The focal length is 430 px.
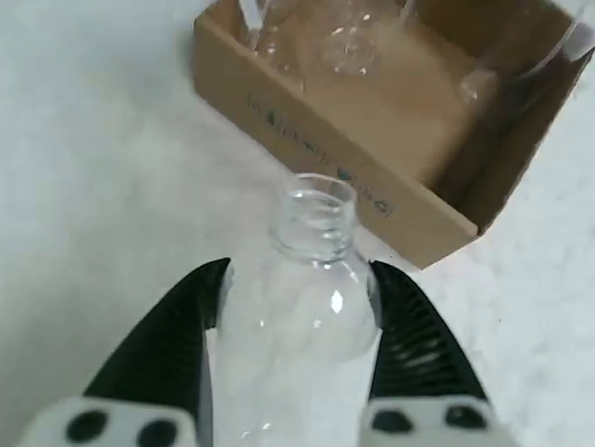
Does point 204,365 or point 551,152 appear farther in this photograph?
point 551,152

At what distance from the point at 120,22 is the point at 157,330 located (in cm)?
21.2

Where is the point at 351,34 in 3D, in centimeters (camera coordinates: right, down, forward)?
(3.3, -11.7, 27.0)

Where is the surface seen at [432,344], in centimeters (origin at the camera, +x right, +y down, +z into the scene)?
(3.0, 2.7, 9.7)

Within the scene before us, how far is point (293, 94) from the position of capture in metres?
0.185

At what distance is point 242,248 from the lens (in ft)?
0.698

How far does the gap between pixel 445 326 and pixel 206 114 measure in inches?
7.03

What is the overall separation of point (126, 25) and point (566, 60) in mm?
244

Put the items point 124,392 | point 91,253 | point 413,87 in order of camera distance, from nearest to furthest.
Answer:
point 124,392
point 91,253
point 413,87

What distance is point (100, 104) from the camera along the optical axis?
8.93 inches

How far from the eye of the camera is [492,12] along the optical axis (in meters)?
0.259

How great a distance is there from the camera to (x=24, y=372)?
17.8 centimetres

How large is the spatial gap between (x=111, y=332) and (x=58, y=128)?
0.344 feet

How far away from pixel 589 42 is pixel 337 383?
0.214m

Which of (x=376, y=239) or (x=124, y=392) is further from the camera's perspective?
(x=376, y=239)

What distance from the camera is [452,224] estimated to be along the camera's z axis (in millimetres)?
181

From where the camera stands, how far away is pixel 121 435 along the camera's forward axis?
69mm

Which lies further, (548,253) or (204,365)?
(548,253)

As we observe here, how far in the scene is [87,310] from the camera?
190 millimetres

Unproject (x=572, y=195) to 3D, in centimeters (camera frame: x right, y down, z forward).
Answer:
(16.7, -1.7, 26.2)

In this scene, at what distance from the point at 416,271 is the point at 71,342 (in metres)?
0.163

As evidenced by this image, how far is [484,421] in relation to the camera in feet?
0.243

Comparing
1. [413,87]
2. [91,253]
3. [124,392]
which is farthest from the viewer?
[413,87]
